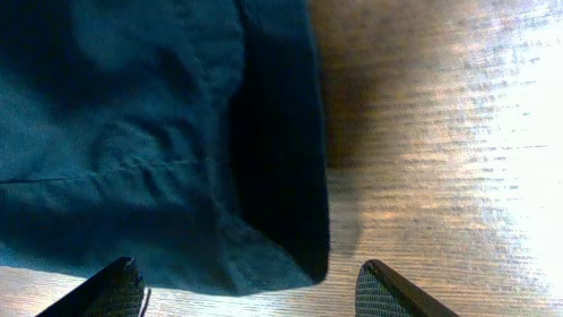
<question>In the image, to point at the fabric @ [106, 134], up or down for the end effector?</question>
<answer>up</answer>
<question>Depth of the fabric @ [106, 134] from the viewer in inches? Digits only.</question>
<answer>3.9</answer>
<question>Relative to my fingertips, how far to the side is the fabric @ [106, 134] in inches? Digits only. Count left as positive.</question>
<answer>+1.5</answer>
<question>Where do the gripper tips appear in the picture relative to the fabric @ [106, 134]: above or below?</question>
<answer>below</answer>
